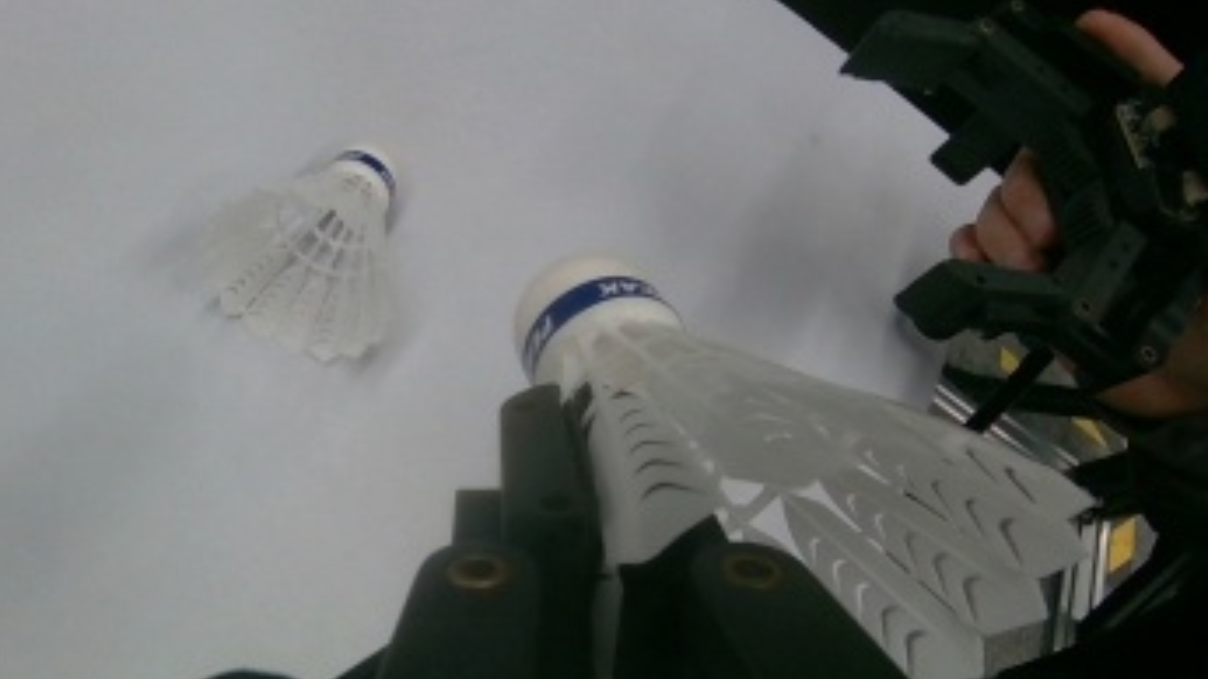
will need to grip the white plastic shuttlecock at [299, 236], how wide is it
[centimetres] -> About 6.3 cm.
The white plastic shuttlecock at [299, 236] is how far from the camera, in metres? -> It's roughly 0.276 m from the lens.
